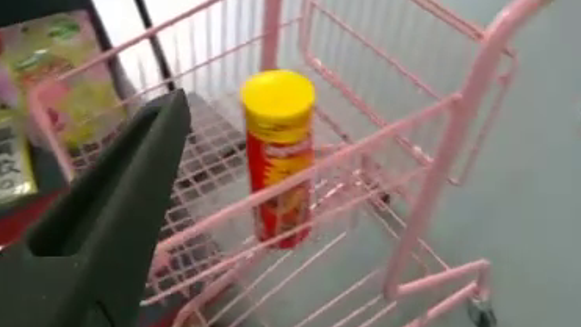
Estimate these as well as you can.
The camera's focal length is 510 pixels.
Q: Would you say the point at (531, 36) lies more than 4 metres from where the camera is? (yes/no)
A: no
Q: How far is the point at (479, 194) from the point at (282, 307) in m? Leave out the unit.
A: 0.597
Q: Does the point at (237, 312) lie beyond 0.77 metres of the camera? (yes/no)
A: yes
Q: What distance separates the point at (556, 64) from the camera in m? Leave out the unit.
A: 1.617
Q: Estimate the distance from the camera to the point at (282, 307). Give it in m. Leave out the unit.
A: 1.164
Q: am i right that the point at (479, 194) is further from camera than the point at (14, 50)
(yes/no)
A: yes
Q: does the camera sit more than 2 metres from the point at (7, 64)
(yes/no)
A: no
